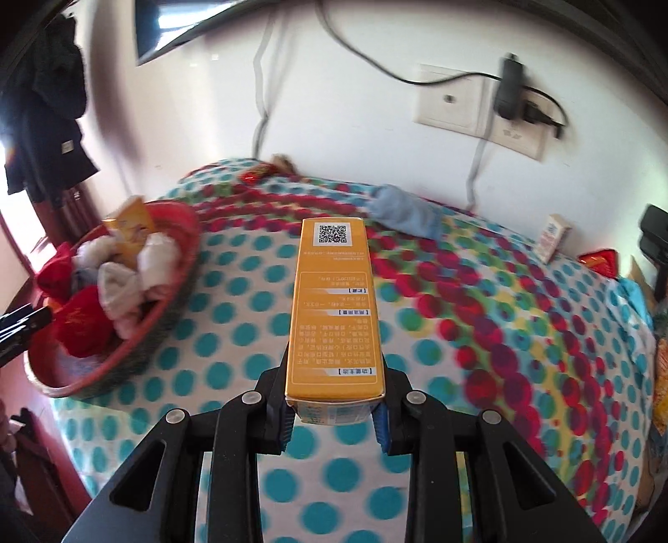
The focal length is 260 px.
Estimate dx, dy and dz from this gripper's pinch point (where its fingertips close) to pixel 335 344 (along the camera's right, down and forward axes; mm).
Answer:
(-1, -17, -48)

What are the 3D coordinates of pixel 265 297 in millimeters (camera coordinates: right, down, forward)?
(-64, 13, 235)

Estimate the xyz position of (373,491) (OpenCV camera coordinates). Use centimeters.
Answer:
(2.5, 13.2, 12.2)

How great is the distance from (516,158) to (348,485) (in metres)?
0.385

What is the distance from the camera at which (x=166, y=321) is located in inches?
7.64

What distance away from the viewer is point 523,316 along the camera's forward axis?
0.207m

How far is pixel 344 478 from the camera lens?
0.130 meters

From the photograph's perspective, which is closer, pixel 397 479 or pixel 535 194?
pixel 397 479

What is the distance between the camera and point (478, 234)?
0.972 ft

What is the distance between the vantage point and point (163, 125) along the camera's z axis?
0.475 metres

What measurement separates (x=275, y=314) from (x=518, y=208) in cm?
34.5

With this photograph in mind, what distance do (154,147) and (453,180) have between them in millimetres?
790

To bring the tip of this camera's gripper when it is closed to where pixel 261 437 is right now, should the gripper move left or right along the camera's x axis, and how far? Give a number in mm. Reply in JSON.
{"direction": "left", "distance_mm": 23}

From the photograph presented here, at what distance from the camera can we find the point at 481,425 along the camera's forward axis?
61 mm

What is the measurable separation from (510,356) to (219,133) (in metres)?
0.601

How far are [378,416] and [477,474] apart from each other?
1.56 inches

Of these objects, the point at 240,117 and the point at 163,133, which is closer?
the point at 240,117

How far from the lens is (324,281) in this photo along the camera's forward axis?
9.7 centimetres

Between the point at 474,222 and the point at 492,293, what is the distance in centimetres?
13.2

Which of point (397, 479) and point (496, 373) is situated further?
point (496, 373)

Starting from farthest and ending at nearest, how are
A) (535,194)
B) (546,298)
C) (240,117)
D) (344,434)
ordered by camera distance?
(240,117) → (535,194) → (546,298) → (344,434)

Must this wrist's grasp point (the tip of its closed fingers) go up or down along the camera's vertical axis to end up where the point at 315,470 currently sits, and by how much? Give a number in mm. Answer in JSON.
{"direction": "down", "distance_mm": 84}

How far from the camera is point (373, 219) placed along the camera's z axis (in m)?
0.315

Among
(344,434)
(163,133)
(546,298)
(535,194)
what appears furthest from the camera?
(163,133)

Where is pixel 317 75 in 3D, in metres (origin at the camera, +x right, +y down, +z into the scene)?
(-0.023, -0.302, 0.282)

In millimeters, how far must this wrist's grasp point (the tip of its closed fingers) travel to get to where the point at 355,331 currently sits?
49

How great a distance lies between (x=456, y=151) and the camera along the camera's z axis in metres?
0.280
